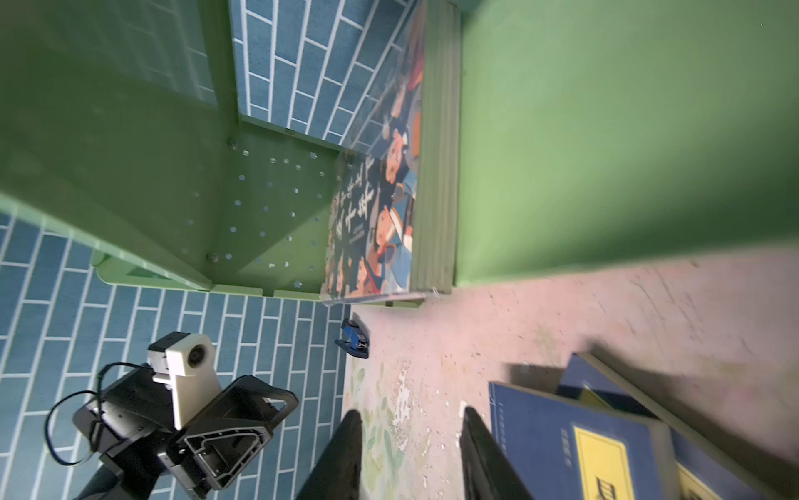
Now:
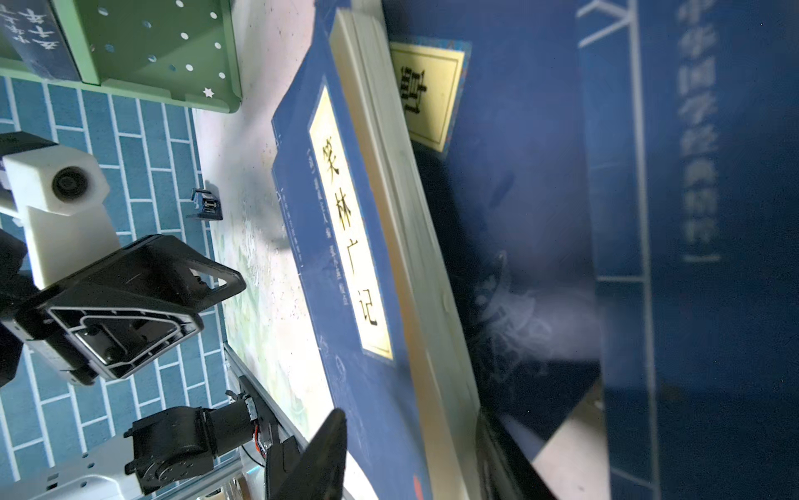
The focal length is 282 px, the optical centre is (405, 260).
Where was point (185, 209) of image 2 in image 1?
[330, 328]
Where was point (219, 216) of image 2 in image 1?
[364, 355]
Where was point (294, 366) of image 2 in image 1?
out of view
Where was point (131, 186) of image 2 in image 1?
[301, 307]
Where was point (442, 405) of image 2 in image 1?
out of view
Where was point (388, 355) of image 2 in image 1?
out of view
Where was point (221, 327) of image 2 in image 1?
hidden
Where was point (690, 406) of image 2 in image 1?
out of view
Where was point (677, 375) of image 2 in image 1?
out of view
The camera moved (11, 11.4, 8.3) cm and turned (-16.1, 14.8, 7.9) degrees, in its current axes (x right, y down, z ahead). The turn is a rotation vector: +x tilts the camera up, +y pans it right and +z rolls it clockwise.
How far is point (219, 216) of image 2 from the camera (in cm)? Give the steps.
Same point in image 1: (364, 355)
Lens distortion: small
Without the rotation = (364, 355) rotated by (16.1, -14.8, -7.9) degrees = (298, 285)
Shift in x = 298 − 219 = 79 px
Pixels from centre = 298 − 405 = -107 px
Depth = (focal length × move right − pixels from centre × move ahead) ÷ shift = (282 × 11 − (-107) × 8.3) ÷ 79 = (3102 − (-888.1)) ÷ 79 = 3990.1 ÷ 79 = 50.5 cm
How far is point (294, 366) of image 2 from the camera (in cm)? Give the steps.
Same point in image 1: out of view, so can't triangulate
Depth by eye ≈ 30.8 cm
